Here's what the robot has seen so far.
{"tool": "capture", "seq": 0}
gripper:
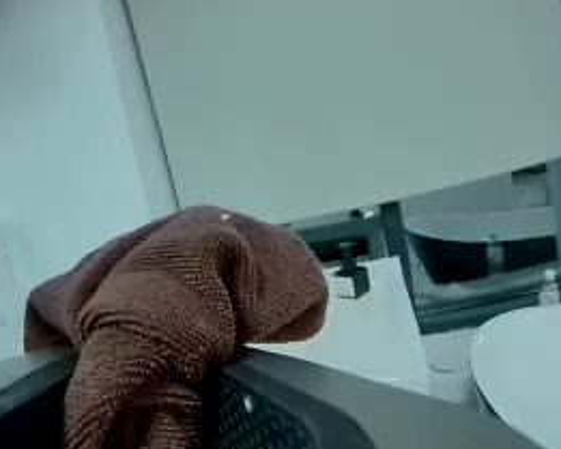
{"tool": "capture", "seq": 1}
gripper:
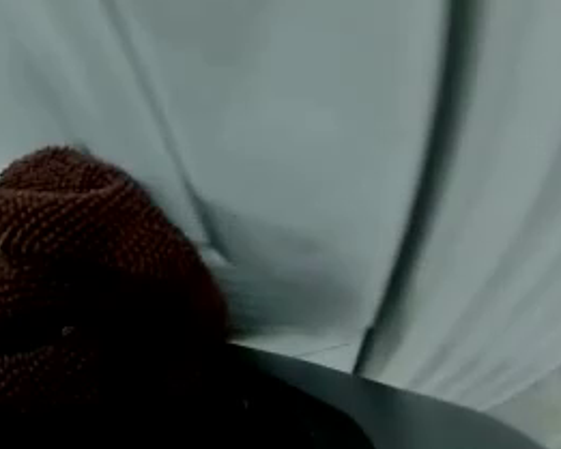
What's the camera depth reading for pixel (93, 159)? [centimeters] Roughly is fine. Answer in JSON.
{"answer_cm": 7}
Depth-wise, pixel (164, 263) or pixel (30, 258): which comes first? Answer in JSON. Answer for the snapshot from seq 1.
{"answer": "pixel (30, 258)"}
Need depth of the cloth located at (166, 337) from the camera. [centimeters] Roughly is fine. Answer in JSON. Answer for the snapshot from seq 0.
{"answer_cm": 8}
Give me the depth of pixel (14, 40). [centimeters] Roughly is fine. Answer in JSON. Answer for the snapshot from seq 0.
{"answer_cm": 115}
